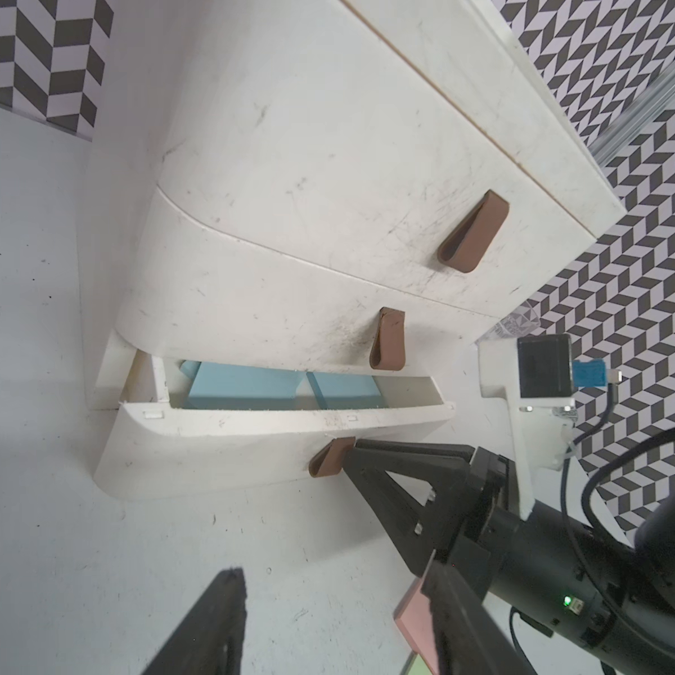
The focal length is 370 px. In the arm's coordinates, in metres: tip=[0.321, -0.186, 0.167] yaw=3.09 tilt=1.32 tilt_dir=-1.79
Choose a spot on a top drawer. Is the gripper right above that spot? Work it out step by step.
Top drawer: at (320, 158)
Going straight down, the gripper lands at: (151, 673)
Gap right in the image ≈ -0.033 m (as if seen from straight overhead; perspective puts the point's pixel right of the landing spot)
Gap up in the image ≈ 0.107 m
Image right, in the arm's axes = (cos(yaw), sin(yaw)) = (cos(3.09), sin(3.09)) = (-0.999, 0.052)
Image up, in the arm's axes = (-sin(yaw), cos(yaw)) = (-0.052, -0.999)
Move = gap right · image right + gap up · image up = -0.033 · (-0.999, 0.052) + 0.107 · (-0.052, -0.999) = (0.027, -0.109) m
Goal = tip + move = (0.321, -0.186) + (0.027, -0.109) = (0.348, -0.295) m
Distance to move = √(0.027² + (-0.109)²) = 0.112 m
Lined up (within 0.02 m)? 0.112 ≥ 0.02, so no
